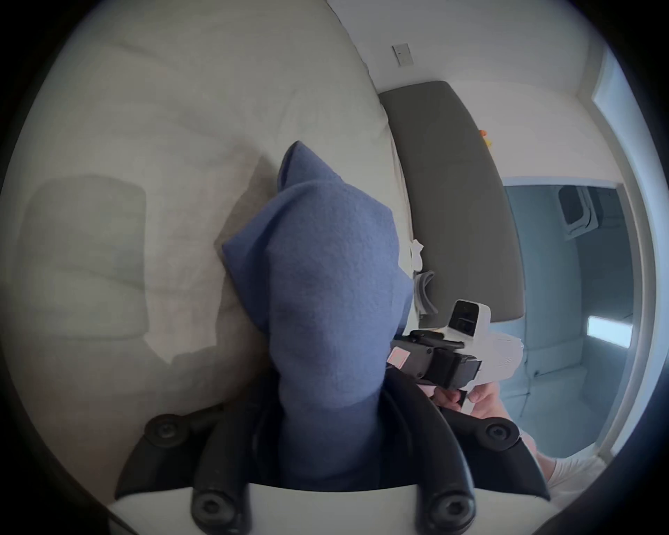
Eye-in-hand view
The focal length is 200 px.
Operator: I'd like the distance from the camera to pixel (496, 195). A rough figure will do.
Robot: 663 mm
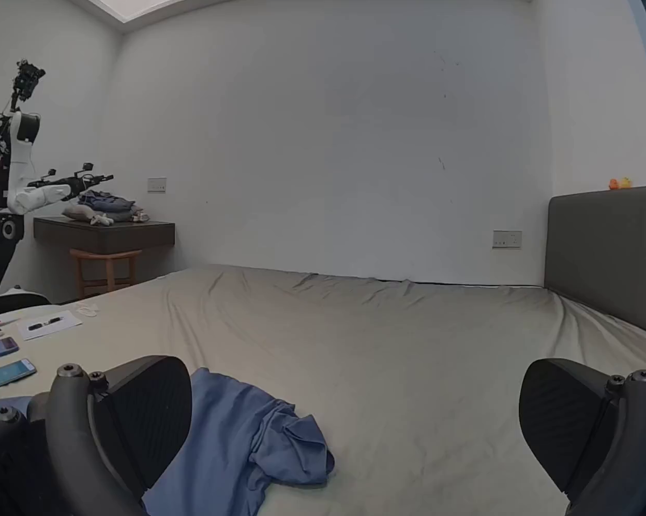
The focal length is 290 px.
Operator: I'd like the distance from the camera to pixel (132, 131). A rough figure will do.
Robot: 1787 mm
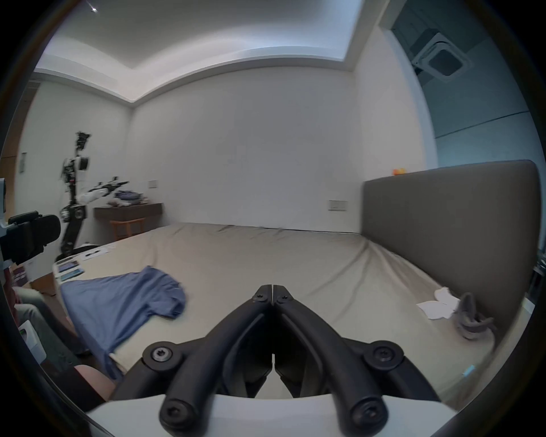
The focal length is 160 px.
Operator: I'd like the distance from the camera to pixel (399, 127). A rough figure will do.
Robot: 744 mm
